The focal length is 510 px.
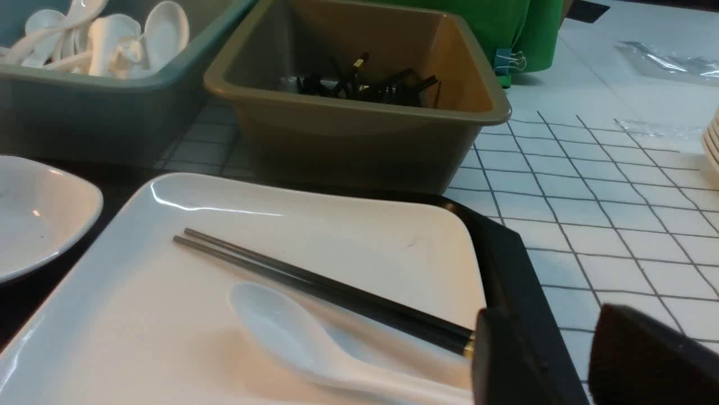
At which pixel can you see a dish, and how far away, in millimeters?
[33, 208], 349 millimeters

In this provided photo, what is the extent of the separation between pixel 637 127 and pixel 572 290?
33.2cm

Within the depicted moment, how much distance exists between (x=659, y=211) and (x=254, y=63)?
383mm

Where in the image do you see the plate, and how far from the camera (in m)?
[365, 237], 0.362 m

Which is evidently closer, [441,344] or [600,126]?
[441,344]

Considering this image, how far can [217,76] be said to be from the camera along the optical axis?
374 mm

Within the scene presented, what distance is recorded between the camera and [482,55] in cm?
47.1

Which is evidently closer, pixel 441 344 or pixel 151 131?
pixel 441 344

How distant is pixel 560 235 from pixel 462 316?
0.143 metres

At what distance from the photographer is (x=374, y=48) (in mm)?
600

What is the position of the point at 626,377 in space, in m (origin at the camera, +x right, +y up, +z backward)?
(0.049, -0.032, -0.097)

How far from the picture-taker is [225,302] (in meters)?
0.303

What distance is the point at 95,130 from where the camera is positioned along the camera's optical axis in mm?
390

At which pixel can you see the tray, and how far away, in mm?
(505,253), 333 mm

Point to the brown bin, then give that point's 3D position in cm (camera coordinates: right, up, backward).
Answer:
[359,140], at (-0.8, 5.4, -38.5)

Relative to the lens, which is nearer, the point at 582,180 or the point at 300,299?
the point at 300,299

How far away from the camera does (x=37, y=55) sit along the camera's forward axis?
0.430 meters

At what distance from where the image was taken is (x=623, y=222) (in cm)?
42.7

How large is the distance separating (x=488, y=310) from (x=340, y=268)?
9.13 inches

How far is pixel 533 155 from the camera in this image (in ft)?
1.683

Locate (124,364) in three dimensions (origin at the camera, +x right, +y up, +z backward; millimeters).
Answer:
(-126, -78, -263)

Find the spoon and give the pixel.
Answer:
[292, 332]

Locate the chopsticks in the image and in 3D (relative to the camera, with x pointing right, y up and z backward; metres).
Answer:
(326,287), at (-0.027, -0.047, -0.318)
